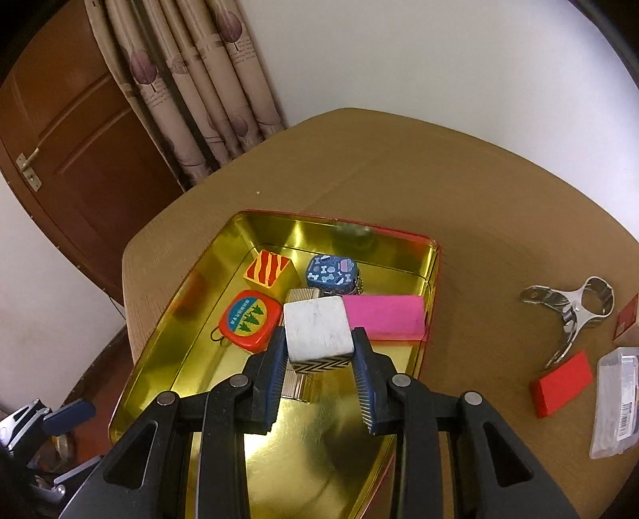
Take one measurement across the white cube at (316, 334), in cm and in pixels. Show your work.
Real size ≈ 2.9 cm
Edge pixels: (287, 340), (350, 329)
Size in the image = √((350 − 287)² + (340 − 329)²) = 64 px
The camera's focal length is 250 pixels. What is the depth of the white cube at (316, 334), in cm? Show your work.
Depth = focal length × real size / size in the image = 250 × 2.9 / 64 = 11.3 cm
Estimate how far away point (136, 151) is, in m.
0.556
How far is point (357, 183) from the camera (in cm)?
28.6
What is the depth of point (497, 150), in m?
0.278
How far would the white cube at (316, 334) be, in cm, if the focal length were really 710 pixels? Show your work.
Depth = focal length × real size / size in the image = 710 × 2.9 / 64 = 32.2 cm
